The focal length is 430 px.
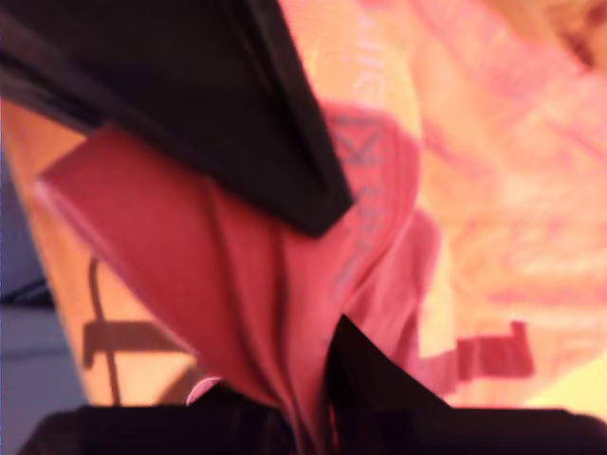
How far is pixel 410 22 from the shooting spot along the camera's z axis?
20.0 centimetres

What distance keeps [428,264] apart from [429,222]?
0.065 feet

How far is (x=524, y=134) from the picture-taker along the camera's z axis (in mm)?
200

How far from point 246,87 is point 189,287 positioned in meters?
0.036

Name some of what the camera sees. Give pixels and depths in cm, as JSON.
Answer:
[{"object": "underwear", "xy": [238, 295], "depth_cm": 7.8}]

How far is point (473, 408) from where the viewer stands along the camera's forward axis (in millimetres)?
57

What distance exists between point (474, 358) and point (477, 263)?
0.041 metres

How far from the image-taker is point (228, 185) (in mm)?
72

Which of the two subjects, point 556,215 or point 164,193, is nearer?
point 164,193

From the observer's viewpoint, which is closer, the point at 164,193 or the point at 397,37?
the point at 164,193

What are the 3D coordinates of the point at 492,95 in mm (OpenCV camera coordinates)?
(85, -62, 202)

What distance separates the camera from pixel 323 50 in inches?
7.49

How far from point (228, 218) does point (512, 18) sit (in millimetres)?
202

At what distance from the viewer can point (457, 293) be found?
7.52 inches

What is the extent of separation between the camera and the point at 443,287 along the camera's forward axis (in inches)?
7.53

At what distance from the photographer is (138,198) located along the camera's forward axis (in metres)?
0.074

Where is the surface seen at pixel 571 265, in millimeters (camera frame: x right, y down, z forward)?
(116, 17, 192)

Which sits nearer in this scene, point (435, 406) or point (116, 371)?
point (435, 406)
